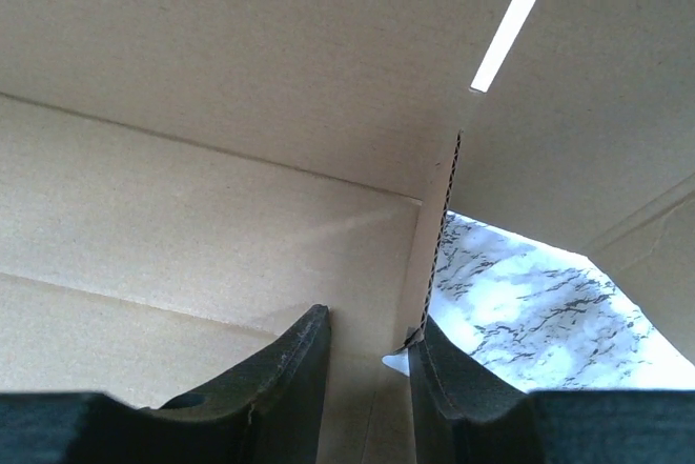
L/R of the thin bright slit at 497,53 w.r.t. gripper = right
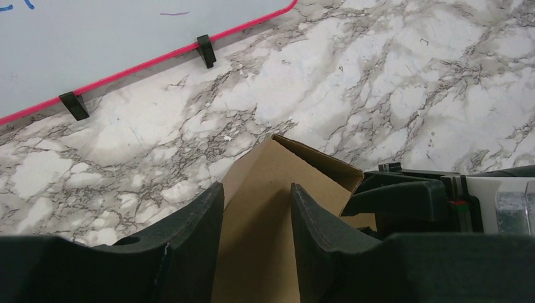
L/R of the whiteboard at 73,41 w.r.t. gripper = left
